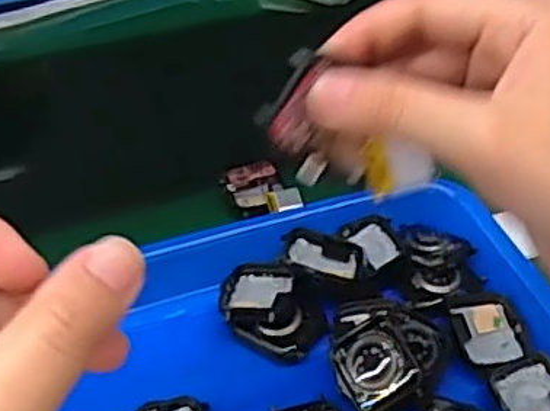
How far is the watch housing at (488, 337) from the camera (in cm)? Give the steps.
Edge pixels: (452, 333), (525, 333)
True size ≈ 3.7 cm
Size in the image = 525 - 452 = 73 px
Focal length ≈ 830 px
Distance from the camera = focal length × true size / size in the image = 830 × 3.7 / 73 = 42.1 cm
